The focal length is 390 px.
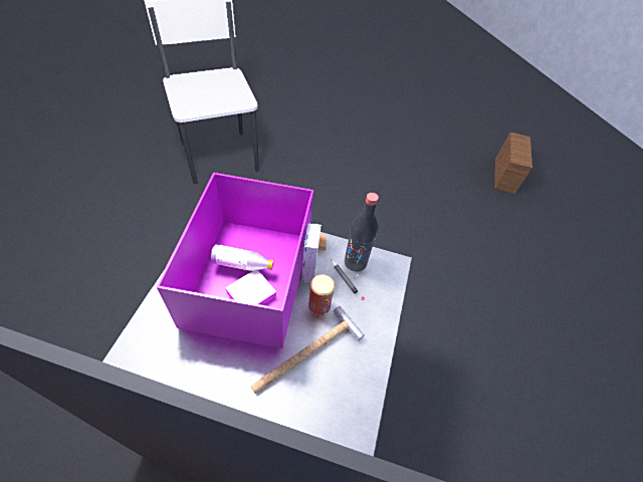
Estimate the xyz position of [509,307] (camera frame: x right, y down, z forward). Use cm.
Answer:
(95.2, 33.7, 196.3)

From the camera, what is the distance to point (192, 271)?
1104mm

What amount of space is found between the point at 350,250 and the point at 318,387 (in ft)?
1.31

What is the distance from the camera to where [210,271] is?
46.86 inches

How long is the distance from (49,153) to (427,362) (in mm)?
2484

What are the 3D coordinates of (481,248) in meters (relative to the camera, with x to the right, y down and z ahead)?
(0.902, 0.042, 2.187)

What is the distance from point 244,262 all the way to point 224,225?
22.9 cm

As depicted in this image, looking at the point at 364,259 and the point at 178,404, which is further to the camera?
the point at 364,259

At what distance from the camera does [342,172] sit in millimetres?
2485

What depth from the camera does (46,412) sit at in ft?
4.95

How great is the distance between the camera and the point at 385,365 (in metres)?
1.06

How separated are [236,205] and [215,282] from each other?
253mm

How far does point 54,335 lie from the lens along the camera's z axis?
1694 mm

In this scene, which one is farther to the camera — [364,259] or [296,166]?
[296,166]

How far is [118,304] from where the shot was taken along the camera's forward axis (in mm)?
1806

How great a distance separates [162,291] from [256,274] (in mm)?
309

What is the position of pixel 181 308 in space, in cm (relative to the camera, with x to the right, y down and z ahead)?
(-34.9, 16.9, 96.9)

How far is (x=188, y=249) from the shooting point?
41.10 inches

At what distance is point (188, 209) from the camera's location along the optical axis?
219.4cm

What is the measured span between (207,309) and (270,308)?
0.568 ft

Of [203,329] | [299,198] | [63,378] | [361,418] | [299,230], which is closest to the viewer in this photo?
[63,378]

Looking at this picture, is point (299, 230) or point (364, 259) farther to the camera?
point (299, 230)

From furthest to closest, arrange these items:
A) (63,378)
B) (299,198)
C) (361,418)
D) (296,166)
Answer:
(296,166) > (299,198) > (361,418) > (63,378)
